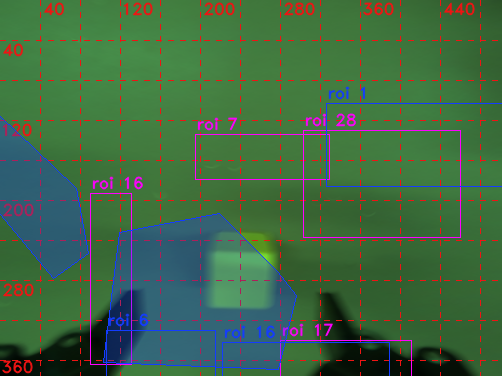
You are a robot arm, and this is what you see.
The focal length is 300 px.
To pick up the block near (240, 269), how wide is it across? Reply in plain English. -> Approximately 5.0cm.
